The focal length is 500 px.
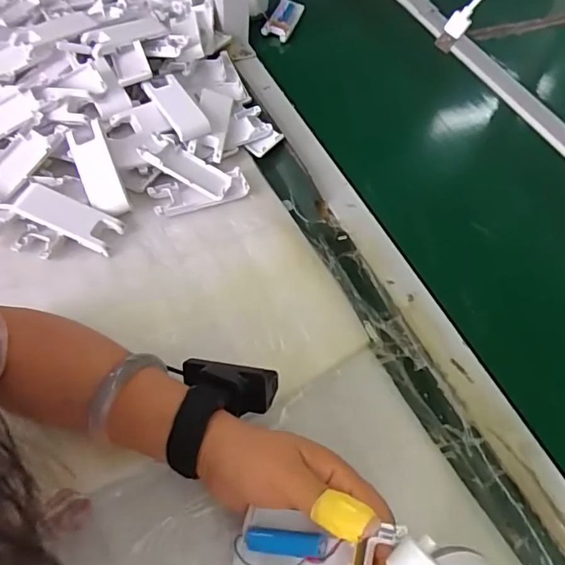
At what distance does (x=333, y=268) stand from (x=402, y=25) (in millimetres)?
557

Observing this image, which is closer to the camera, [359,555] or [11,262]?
[359,555]

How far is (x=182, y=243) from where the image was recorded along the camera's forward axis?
50.8 cm

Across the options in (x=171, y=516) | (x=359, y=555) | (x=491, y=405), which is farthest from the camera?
(x=491, y=405)

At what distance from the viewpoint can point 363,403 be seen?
0.425 m

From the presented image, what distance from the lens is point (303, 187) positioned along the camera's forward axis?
57.1cm

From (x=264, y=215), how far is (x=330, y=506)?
1.072 feet

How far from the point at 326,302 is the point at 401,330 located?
0.252ft

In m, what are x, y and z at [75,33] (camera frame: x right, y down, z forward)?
(-0.244, -0.293, 0.587)

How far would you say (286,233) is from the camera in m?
0.528

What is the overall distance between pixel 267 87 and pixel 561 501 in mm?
572

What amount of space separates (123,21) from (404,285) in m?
0.481

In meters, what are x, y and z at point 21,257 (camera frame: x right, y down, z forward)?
(-0.252, -0.025, 0.480)

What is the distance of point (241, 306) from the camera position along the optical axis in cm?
47.8

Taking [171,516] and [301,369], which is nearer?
[171,516]

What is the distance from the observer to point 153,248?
50.4 cm

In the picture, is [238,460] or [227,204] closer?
[238,460]

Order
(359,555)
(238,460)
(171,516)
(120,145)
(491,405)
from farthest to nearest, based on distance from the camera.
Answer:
(120,145), (491,405), (171,516), (238,460), (359,555)

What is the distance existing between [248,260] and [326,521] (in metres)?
0.282

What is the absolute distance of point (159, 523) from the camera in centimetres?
37.1

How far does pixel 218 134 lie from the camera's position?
1.857 ft

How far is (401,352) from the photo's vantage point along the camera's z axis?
46.8cm

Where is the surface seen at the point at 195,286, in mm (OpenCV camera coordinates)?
(-85, 4, 486)
